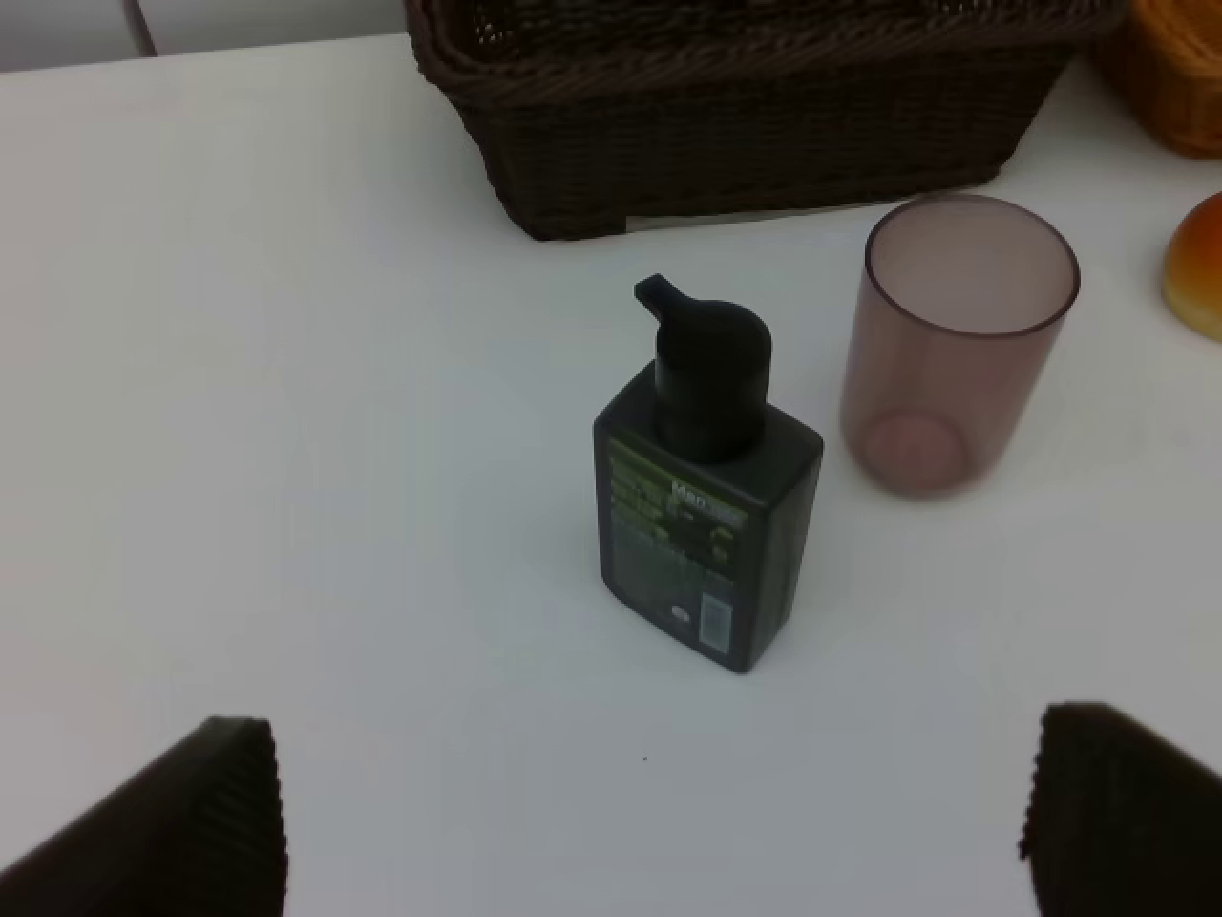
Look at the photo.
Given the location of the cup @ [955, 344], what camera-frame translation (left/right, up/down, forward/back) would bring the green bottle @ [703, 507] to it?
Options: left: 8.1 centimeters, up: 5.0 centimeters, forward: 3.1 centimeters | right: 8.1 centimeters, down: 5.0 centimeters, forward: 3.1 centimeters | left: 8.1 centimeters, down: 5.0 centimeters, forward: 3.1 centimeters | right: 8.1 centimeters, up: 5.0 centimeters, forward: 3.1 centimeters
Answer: right: 8.1 centimeters, up: 5.0 centimeters, forward: 3.1 centimeters
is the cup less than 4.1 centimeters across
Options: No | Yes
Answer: No
